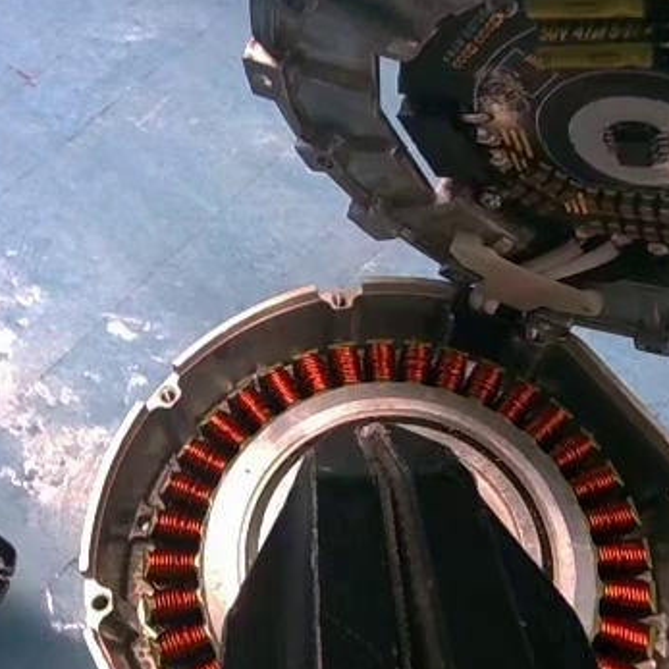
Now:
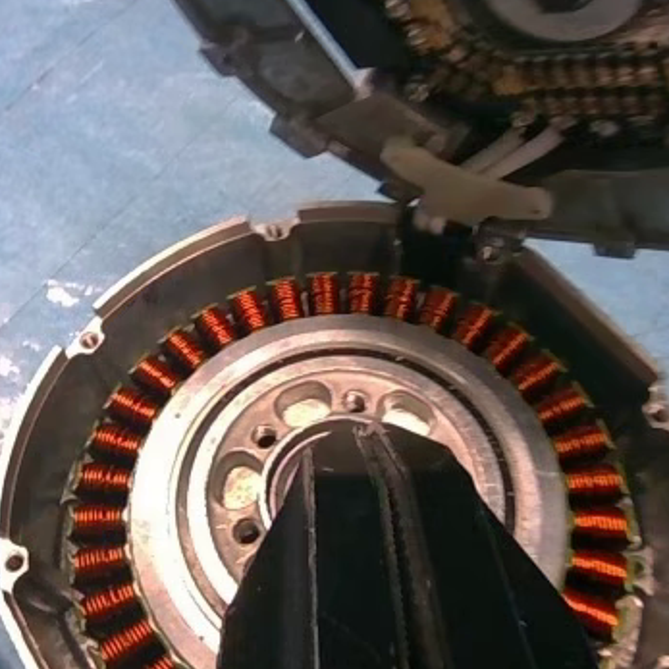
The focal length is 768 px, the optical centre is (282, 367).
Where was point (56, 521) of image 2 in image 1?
[124, 555]
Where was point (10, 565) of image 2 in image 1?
[96, 605]
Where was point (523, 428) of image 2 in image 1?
[561, 502]
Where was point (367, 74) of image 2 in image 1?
[446, 182]
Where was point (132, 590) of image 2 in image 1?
[203, 631]
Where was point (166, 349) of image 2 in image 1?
[235, 405]
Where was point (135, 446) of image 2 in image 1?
[207, 496]
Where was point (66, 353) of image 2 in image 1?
[147, 406]
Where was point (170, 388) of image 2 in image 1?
[239, 443]
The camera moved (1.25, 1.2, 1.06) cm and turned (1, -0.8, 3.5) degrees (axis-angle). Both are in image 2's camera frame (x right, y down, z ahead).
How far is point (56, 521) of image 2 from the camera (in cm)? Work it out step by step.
Same point in image 1: (124, 555)
Lens distortion: small
With the camera's turn undone = (124, 555) rotated by (-1, 0.8, -3.5) degrees = (147, 578)
Parallax in x = 147 − 56 = 91 px
Pixels from centre = 147 − 282 = -135 px
Depth = (focal length × move right − pixels from centre × move ahead) / parallax = (768 × 1.25 − (-135) × 1.06) / 91 = (960 − (-143.1)) / 91 = 1103.1 / 91 = 12.1 cm
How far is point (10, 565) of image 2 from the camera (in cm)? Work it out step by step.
Same point in image 1: (96, 605)
Lens distortion: small
With the camera's turn undone = (96, 605) rotated by (-1, 0.8, -3.5) degrees = (122, 630)
Parallax in x = 122 − 10 = 112 px
Pixels from centre = 122 − 282 = -160 px
Depth = (focal length × move right − pixels from centre × move ahead) / parallax = (768 × 1.25 − (-160) × 1.06) / 112 = (960 − (-169.6)) / 112 = 1129.6 / 112 = 10.1 cm
